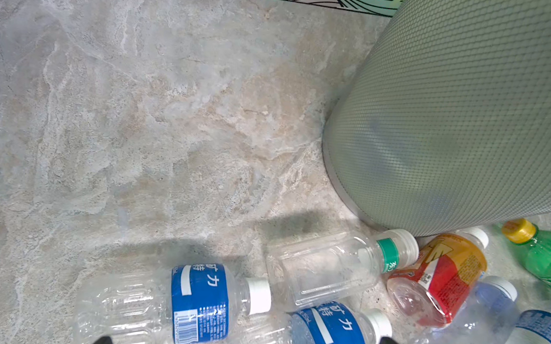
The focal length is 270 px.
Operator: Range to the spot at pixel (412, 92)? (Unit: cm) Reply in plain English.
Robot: Along the camera's viewing axis, the spot at pixel (412, 92) is 24.1 centimetres out.
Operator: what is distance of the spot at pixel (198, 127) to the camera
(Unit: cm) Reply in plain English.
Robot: The camera is separated from the spot at pixel (198, 127) by 33.2 centimetres.
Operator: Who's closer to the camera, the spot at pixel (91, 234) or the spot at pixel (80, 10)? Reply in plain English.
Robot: Looking at the spot at pixel (91, 234) and the spot at pixel (80, 10), the camera sits closer to the spot at pixel (91, 234).
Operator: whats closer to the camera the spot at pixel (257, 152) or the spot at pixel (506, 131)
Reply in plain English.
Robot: Between the spot at pixel (257, 152) and the spot at pixel (506, 131), the one closer to the camera is the spot at pixel (506, 131).
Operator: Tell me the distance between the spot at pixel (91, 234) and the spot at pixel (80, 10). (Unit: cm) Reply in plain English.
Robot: The segment joining the spot at pixel (91, 234) and the spot at pixel (80, 10) has a length of 28.5 centimetres.
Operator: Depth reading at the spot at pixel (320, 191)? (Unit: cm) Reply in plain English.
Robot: The depth of the spot at pixel (320, 191) is 35.2 centimetres.
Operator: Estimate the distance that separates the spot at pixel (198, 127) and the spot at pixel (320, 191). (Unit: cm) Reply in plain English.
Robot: The estimated distance from the spot at pixel (320, 191) to the spot at pixel (198, 127) is 17.2 centimetres.
